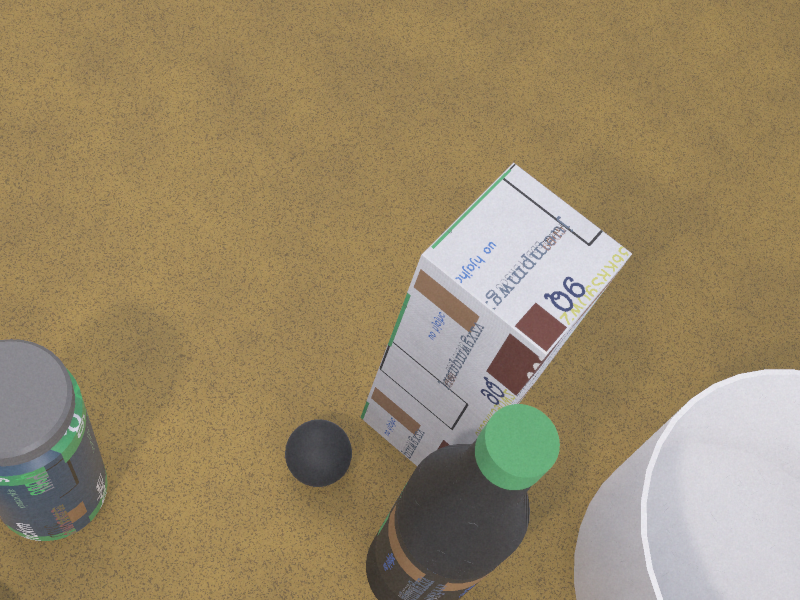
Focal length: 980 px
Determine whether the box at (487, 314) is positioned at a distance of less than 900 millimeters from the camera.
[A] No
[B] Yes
[B] Yes
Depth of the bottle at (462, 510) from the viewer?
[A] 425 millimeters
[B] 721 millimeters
[A] 425 millimeters
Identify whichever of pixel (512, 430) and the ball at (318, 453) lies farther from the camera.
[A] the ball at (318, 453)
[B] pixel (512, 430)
[A] the ball at (318, 453)
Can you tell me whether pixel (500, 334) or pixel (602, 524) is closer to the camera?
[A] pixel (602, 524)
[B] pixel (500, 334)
[B] pixel (500, 334)
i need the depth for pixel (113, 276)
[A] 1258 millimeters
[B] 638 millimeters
[B] 638 millimeters
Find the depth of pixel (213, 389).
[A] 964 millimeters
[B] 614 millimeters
[B] 614 millimeters
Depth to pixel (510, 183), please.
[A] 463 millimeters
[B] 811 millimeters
[A] 463 millimeters
